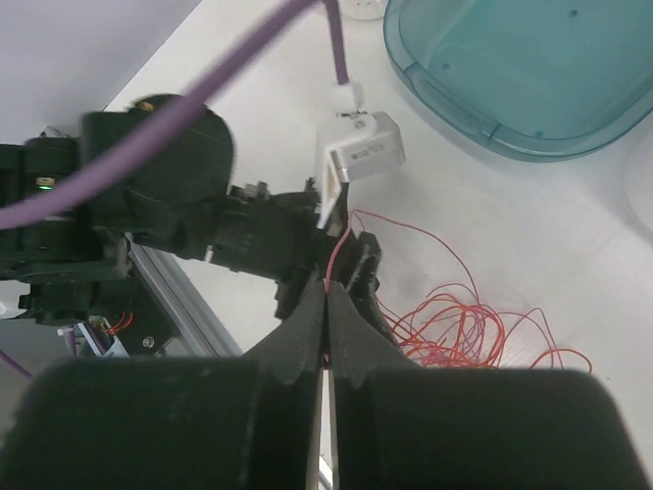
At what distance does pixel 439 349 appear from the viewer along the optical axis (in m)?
0.394

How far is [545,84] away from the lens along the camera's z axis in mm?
408

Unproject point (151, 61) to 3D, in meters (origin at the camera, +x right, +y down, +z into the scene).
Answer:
(-0.255, -0.273, 0.571)

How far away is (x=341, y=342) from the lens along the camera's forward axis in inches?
3.51

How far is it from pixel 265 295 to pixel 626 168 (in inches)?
15.05

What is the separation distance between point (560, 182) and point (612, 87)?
0.107 meters

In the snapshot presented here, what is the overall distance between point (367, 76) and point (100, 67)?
0.423m

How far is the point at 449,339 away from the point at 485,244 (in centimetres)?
10.2

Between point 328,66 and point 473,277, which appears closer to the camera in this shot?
point 473,277

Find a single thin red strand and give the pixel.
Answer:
(341, 243)

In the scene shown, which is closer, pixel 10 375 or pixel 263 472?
pixel 263 472

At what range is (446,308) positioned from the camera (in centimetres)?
40.0

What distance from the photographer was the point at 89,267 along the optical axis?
226mm

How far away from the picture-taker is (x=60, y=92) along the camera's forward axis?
0.590 metres

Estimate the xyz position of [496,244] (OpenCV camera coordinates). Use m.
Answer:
(0.168, -0.006, 0.396)

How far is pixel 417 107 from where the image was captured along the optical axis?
1.458ft

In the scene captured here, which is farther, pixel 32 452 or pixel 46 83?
pixel 46 83

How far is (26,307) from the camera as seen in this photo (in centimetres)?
36.3
